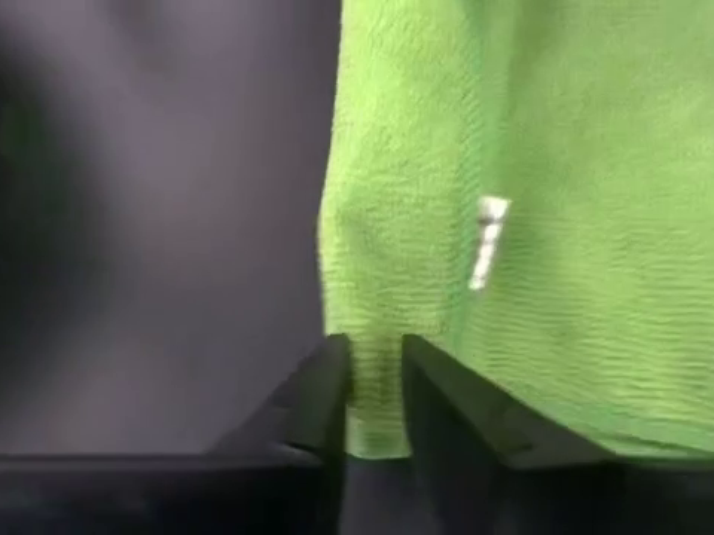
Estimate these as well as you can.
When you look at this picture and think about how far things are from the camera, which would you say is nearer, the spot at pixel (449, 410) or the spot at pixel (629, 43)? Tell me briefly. The spot at pixel (449, 410).
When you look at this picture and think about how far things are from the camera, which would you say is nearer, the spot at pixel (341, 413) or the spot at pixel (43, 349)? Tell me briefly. The spot at pixel (341, 413).
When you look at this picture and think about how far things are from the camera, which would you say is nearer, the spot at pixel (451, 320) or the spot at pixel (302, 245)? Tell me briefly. The spot at pixel (451, 320).
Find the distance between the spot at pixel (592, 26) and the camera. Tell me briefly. Approximately 0.133 m.
